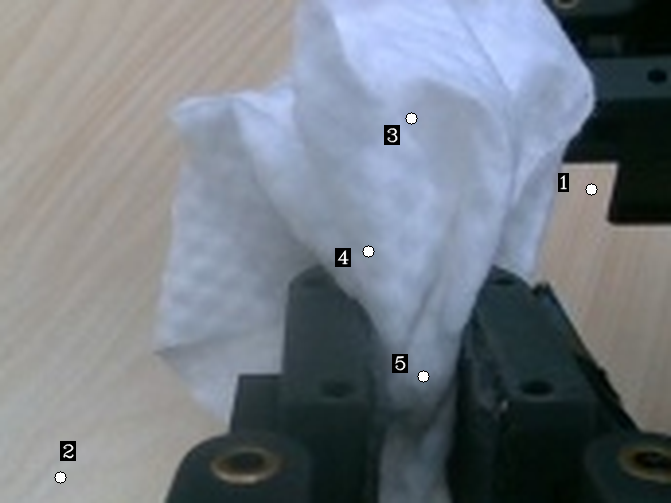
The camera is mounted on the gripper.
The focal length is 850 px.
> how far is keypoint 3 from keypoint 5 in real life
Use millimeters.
28
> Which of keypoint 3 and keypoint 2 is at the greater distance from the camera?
keypoint 2
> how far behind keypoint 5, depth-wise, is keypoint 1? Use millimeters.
270
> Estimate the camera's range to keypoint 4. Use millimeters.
92
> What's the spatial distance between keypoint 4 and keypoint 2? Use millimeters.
160
